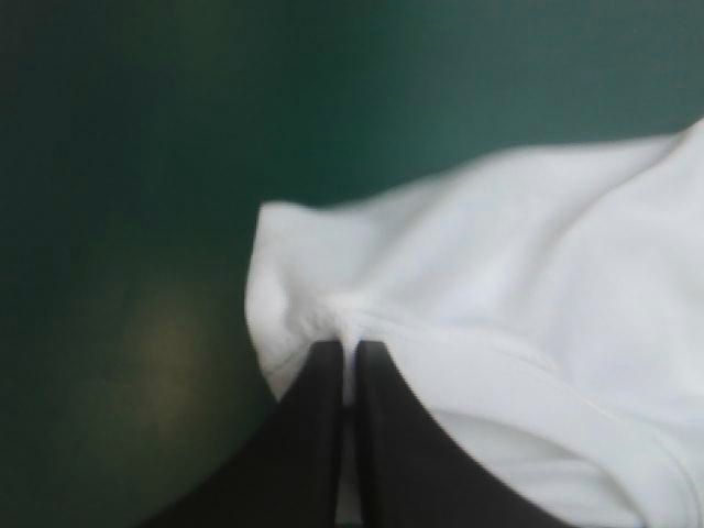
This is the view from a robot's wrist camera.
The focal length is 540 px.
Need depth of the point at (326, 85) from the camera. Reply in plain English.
I'd estimate 272 mm.
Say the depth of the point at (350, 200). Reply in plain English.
Roughly 268 mm from the viewpoint.
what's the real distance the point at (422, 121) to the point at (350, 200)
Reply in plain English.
Around 53 mm.
